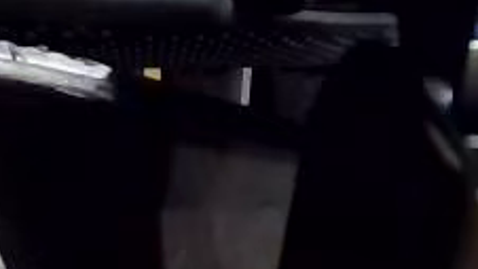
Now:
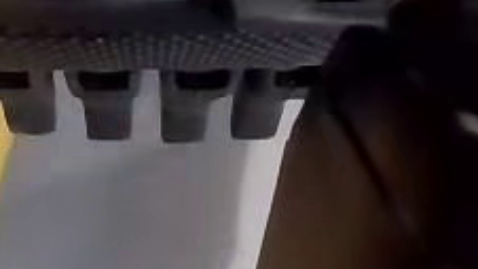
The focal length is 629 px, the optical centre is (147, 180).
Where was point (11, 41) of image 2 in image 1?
on the gripper
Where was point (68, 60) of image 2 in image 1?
on the gripper
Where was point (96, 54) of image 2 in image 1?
on the gripper
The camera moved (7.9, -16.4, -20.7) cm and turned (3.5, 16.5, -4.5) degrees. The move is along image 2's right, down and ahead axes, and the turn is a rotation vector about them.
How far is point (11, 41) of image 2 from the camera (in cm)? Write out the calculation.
Same point in image 1: it moves with the camera, so can't triangulate
Depth ≈ 7.2 cm
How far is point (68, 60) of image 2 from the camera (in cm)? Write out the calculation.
Same point in image 1: it moves with the camera, so can't triangulate
Depth ≈ 7.9 cm
